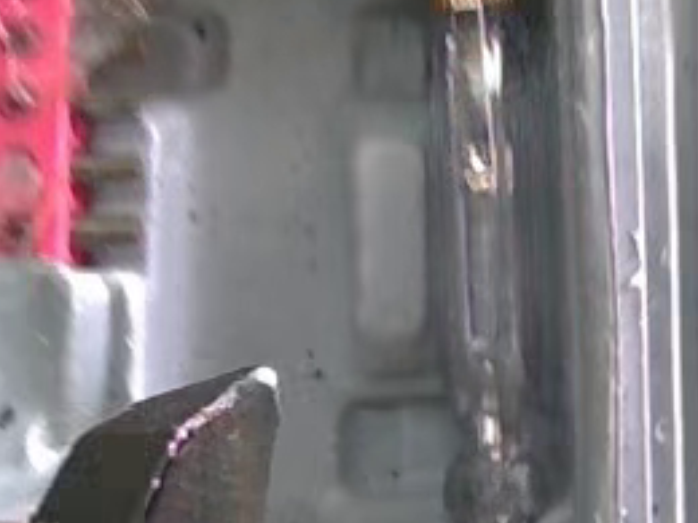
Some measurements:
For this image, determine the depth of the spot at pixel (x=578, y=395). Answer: 4.9 inches
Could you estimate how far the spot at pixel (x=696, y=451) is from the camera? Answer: 4.9 inches
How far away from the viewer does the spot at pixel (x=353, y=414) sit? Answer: 5.3 inches
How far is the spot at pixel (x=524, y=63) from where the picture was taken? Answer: 5.3 inches
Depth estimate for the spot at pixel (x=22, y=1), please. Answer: 5.3 inches
